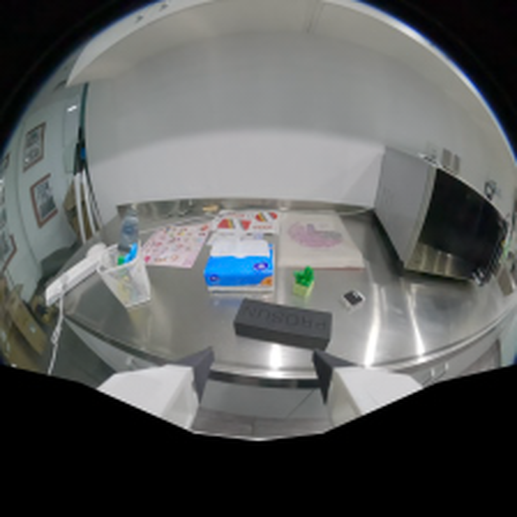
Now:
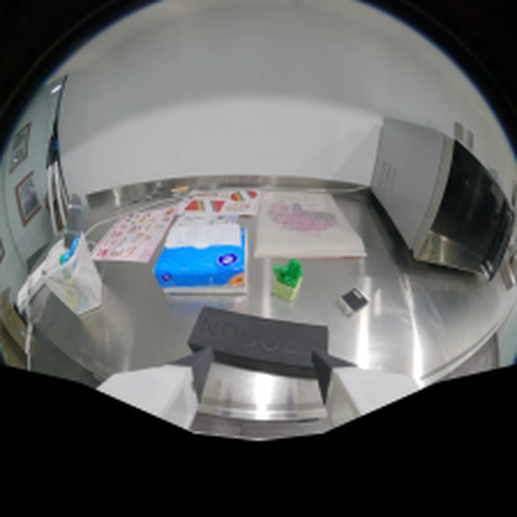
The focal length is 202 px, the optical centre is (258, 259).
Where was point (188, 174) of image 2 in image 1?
[217, 195]
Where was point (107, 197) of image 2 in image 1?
[139, 210]
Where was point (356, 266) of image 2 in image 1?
[357, 275]
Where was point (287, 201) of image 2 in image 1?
[302, 222]
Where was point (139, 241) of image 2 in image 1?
[180, 250]
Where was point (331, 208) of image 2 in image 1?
[338, 228]
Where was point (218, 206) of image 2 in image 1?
[245, 225]
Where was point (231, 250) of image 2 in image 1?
[264, 259]
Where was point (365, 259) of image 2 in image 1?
[364, 269]
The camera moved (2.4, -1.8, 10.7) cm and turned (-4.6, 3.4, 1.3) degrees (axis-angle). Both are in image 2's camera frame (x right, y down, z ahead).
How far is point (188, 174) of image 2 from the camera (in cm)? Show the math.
Match in image 1: (217, 195)
Lens distortion: too large to triangulate
Estimated depth ≈ 59.3 cm
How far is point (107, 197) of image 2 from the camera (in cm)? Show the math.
Match in image 1: (139, 210)
Lens distortion: too large to triangulate
Estimated depth ≈ 59.5 cm
